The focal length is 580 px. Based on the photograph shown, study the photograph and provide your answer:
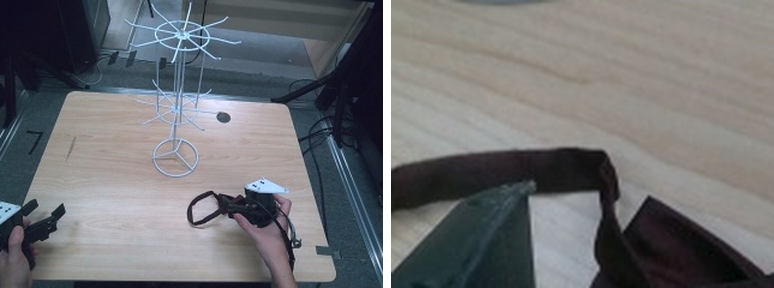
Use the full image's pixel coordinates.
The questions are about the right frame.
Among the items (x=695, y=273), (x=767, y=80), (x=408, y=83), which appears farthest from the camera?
(x=408, y=83)

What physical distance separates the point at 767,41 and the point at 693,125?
1.76 inches

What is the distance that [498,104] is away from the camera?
0.206 m

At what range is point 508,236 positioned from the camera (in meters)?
0.091

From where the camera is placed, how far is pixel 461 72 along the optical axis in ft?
0.714

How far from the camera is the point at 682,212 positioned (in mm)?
167

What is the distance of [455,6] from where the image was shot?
239 mm

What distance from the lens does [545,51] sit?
217 mm

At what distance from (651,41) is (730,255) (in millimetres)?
89

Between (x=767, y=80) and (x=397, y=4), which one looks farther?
(x=397, y=4)

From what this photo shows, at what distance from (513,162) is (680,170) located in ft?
0.173

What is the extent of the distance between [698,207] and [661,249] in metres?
0.018

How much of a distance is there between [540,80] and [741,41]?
0.072 m

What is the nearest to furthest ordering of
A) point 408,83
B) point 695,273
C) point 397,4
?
point 695,273 < point 408,83 < point 397,4

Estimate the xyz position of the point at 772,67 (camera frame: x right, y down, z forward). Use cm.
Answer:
(6.5, -2.6, 19.2)

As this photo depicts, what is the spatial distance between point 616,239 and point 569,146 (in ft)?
0.129

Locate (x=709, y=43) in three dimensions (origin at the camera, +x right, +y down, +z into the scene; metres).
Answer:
(0.046, -0.036, 0.203)

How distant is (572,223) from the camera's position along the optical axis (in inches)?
6.84

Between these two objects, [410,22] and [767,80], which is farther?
[410,22]

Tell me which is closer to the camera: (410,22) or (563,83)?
(563,83)

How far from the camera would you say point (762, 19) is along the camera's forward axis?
205 millimetres

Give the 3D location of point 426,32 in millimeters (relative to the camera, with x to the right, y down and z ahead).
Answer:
(-57, -41, 233)

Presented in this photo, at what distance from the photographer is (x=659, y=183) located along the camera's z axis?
0.175 meters
